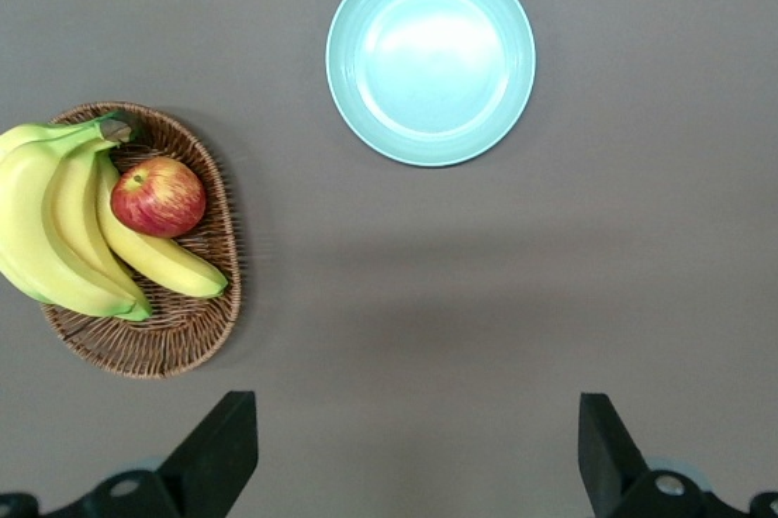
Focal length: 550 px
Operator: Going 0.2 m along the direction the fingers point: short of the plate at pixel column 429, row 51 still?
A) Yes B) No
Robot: A
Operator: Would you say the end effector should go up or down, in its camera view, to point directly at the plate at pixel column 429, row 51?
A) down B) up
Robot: B
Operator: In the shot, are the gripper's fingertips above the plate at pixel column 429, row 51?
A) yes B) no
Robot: B
